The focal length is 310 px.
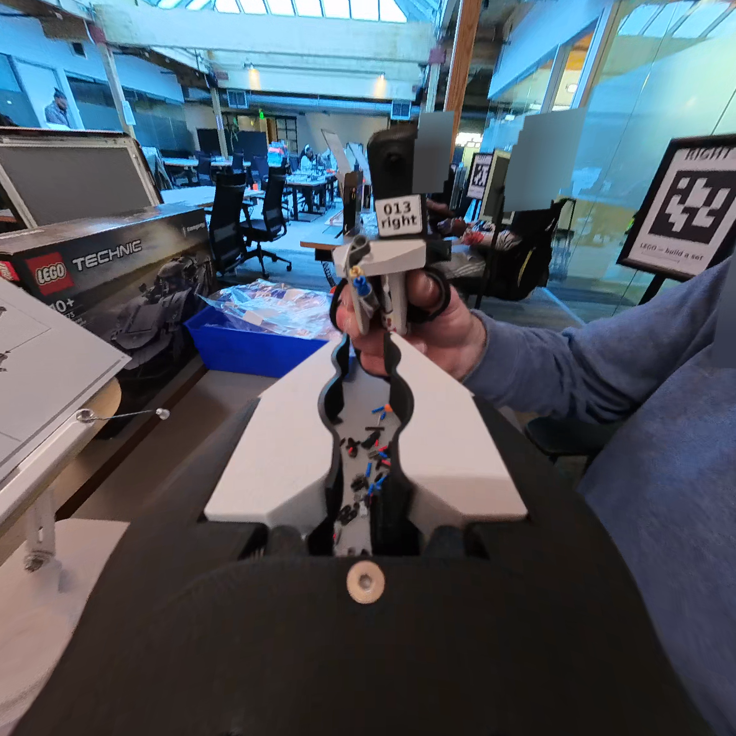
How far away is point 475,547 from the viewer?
60 mm

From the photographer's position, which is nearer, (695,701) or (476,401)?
(476,401)

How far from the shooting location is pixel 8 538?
1.075ft

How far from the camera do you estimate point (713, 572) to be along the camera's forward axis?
242 mm

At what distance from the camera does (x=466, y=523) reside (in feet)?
0.203

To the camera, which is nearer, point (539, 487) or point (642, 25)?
point (539, 487)

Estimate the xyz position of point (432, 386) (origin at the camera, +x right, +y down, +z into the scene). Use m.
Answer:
(0.021, 0.006, 0.099)

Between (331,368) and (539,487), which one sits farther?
(331,368)

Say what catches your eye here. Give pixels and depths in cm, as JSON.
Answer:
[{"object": "black lego box", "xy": [119, 278], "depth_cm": 43.0}, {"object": "blue bin", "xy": [255, 351], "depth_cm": 55.7}]

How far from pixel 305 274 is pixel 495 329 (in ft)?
11.072

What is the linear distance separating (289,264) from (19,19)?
5944mm

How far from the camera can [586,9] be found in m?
3.168

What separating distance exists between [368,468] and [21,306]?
393 millimetres

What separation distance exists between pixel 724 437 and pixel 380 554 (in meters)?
0.332

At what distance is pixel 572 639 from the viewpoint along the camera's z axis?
4.3 centimetres

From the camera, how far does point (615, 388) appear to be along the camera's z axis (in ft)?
1.266

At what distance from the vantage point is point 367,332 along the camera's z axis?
0.232 metres

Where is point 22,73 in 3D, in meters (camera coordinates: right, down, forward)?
(-5.255, -4.479, 4.695)
